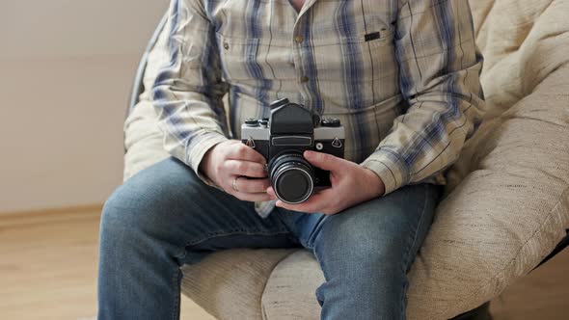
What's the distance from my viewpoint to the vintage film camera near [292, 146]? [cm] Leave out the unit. 163.2
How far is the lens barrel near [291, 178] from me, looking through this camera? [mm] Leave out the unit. 1598
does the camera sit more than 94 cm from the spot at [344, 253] Yep.
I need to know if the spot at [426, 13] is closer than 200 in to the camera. Yep.
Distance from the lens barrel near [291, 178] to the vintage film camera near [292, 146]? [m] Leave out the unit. 0.057
